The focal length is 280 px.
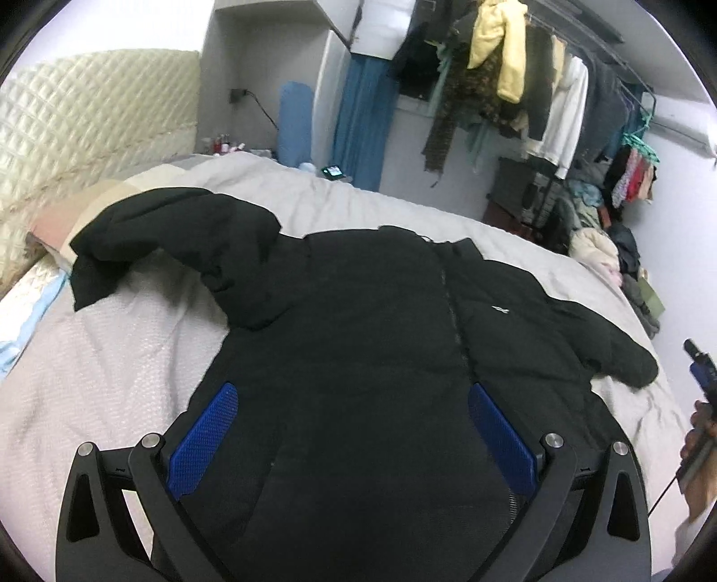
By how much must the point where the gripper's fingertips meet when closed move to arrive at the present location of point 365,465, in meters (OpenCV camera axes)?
(0.010, 0.098, 0.064)

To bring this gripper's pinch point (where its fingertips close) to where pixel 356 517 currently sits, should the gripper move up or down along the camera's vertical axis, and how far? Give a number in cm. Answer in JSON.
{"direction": "down", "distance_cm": 12.2}

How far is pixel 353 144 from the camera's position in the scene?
190.0 centimetres

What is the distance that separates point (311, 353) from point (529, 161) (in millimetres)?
2111

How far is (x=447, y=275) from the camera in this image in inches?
18.90

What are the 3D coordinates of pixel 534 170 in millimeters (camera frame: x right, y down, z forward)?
(1266, -911, 1466)

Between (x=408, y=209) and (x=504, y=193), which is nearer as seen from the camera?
(x=408, y=209)

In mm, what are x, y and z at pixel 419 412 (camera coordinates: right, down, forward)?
(64, 107, 246)

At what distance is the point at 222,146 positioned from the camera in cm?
111.4

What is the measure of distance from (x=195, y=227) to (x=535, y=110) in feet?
4.682

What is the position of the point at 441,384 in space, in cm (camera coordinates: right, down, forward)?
(9.6, 9.1, 28.1)

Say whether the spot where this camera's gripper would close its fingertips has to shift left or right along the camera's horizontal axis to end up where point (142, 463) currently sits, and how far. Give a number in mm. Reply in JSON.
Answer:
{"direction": "left", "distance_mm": 59}

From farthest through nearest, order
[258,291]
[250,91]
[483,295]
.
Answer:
1. [250,91]
2. [483,295]
3. [258,291]

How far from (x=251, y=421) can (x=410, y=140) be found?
2291 millimetres

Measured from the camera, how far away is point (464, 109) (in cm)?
132.4

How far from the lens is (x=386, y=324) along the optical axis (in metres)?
0.351

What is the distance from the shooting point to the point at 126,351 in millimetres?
232

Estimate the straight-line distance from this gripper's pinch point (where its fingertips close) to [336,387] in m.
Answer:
0.143

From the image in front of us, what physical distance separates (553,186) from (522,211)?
329 mm

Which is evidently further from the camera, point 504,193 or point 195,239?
point 504,193

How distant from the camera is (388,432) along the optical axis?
22.5 centimetres

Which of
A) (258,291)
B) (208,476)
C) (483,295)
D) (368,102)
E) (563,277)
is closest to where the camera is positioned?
(208,476)

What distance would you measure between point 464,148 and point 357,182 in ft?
3.124

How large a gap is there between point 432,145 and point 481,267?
110.4cm

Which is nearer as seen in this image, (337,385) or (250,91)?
(337,385)

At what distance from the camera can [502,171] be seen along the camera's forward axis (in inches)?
74.26

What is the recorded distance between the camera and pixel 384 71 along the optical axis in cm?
151.8
